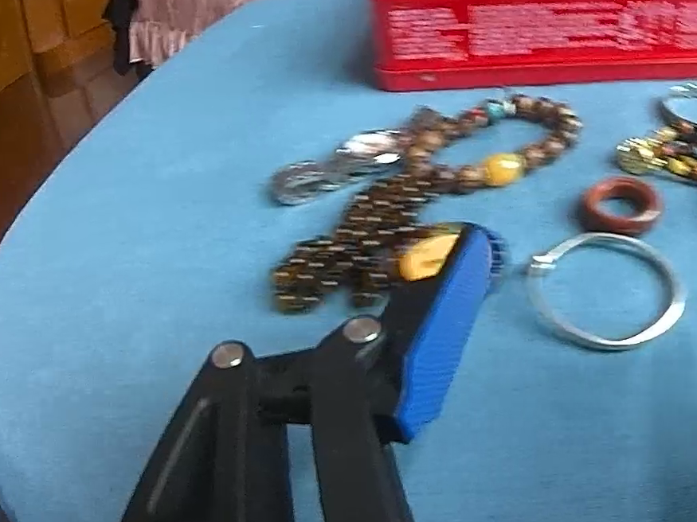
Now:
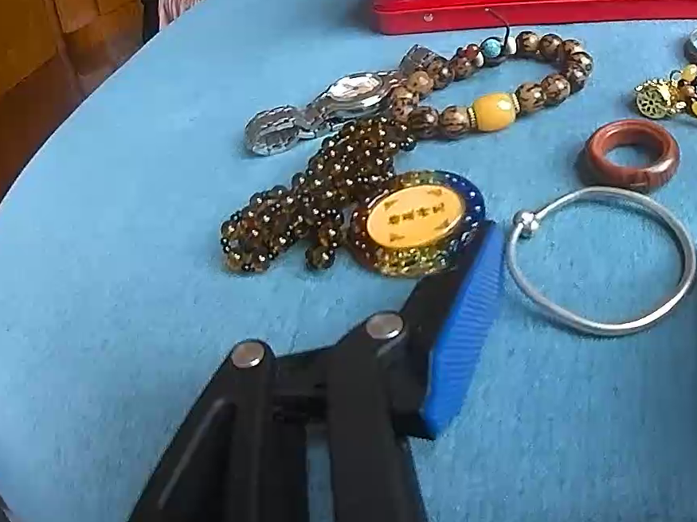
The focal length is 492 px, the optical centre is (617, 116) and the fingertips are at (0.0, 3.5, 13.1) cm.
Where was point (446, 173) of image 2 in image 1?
[468, 224]
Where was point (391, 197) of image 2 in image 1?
[422, 245]
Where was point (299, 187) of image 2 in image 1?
[338, 237]
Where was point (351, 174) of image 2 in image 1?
[383, 225]
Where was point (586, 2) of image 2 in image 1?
[571, 66]
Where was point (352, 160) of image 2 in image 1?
[382, 212]
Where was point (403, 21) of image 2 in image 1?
[405, 80]
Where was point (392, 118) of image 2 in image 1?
[411, 174]
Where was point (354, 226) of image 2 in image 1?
[390, 269]
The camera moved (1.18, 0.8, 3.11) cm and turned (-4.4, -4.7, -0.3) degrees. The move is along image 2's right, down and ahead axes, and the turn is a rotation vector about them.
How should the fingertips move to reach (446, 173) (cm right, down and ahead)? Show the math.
Same point in image 1: (468, 224)
Lens distortion: small
With the camera's turn undone = (468, 224) rotated by (4.4, 4.7, 0.3) degrees = (512, 182)
Shift in x = 512 - 446 = 66 px
Pixels from centre = 512 - 617 = -105 px
Depth = (focal length · move right - pixels from centre · move ahead) / shift = (492 · 1.18 - (-105) · 3.11) / 66 = (580.56 - (-326.55)) / 66 = 907.11 / 66 = 13.7 cm
Right of the camera ≈ -5.0 cm
Down from the camera ≈ 1.7 cm
From the fingertips = (right, down, depth) - fingertips = (-5.0, 1.7, 13.7) - (0.0, 3.5, 13.1) = (-5.0, -1.8, 0.6) cm
Would the fingertips close on that exact spot? no
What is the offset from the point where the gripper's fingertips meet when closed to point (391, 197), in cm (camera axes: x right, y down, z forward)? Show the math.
Same point in image 1: (422, 245)
Lens distortion: large, but it has little effect on this depth
With the camera's turn undone = (422, 245) rotated by (4.4, 4.7, 0.3) degrees = (470, 201)
Shift in x = 470 - 391 = 79 px
Pixels from centre = 470 - 617 = -147 px
Depth = (focal length · move right - pixels from centre · move ahead) / shift = (492 · 1.18 - (-147) · 3.11) / 79 = (580.56 - (-457.17)) / 79 = 1037.73 / 79 = 13.1 cm
Right of the camera ≈ -6.5 cm
Down from the camera ≈ 2.4 cm
From the fingertips = (right, down, depth) - fingertips = (-6.5, 2.4, 13.1) - (0.0, 3.5, 13.1) = (-6.5, -1.1, 0.0) cm
Would the fingertips close on that exact spot? no
